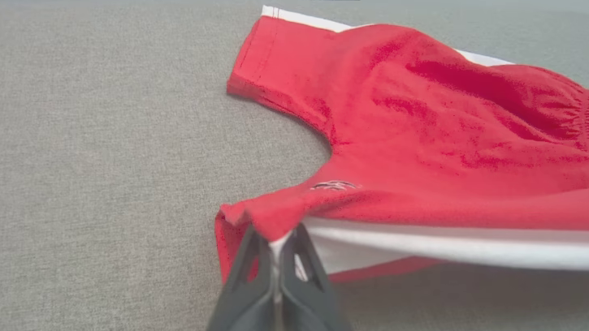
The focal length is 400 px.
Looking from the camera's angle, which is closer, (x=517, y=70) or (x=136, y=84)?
(x=136, y=84)

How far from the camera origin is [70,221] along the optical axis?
0.218 m

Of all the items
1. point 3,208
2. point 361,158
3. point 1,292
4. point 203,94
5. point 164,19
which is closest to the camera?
point 1,292

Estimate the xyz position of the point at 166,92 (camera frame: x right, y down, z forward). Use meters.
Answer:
(-0.095, -0.054, 0.299)

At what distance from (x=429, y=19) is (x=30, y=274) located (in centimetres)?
45.0

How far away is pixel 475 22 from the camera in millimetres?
481

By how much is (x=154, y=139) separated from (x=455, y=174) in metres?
0.205

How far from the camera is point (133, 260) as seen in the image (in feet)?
0.686

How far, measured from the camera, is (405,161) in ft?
0.927

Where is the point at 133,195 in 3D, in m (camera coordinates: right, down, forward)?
(-0.096, 0.018, 0.234)

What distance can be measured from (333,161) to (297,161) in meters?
0.024

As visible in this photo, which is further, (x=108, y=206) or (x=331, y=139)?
(x=331, y=139)

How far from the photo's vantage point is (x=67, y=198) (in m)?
0.226

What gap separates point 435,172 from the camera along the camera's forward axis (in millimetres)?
277

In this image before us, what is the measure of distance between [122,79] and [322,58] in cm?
16.2

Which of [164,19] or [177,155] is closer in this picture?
[177,155]

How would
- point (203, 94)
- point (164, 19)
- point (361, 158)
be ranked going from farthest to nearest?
point (164, 19) → point (203, 94) → point (361, 158)

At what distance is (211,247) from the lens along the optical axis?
0.222m

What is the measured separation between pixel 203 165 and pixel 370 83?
0.158m

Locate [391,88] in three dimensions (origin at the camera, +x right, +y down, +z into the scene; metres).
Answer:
(0.079, -0.062, 0.332)

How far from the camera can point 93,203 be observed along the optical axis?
0.227 m

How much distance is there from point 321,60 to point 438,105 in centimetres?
10.2

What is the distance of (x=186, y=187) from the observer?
0.244 metres
